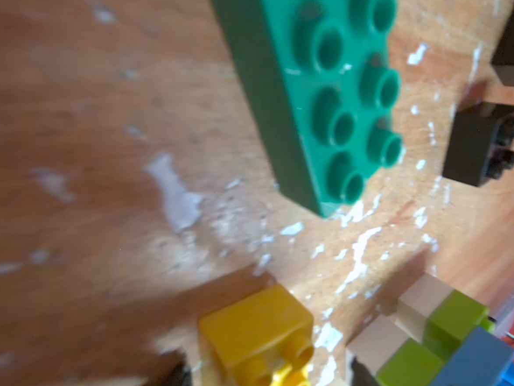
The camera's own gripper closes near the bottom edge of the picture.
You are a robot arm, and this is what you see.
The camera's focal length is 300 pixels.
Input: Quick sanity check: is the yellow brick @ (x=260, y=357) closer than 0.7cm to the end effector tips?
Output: No
